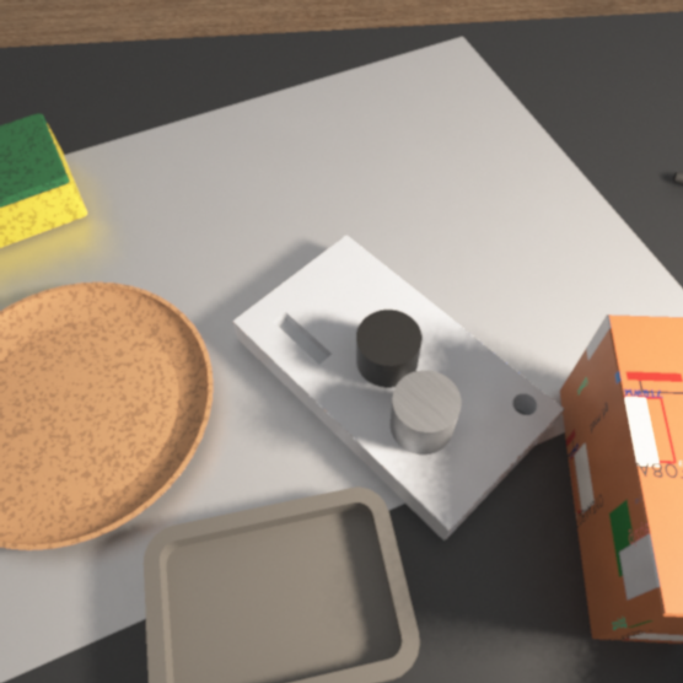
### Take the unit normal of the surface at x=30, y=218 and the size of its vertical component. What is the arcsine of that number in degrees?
Roughly 0°.

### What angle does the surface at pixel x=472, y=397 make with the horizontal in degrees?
Roughly 0°.

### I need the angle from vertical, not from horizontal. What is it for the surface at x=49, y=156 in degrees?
Roughly 89°.

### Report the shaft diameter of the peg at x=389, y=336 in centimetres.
Roughly 3 cm.

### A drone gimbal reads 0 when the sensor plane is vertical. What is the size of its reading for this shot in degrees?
Roughly 59°.

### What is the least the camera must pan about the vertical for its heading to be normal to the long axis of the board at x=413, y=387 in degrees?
Roughly 46°.

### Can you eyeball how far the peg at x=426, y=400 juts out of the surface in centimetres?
Roughly 3 cm.

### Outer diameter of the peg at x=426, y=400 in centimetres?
Roughly 3 cm.

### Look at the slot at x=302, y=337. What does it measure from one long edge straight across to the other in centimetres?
Roughly 1 cm.

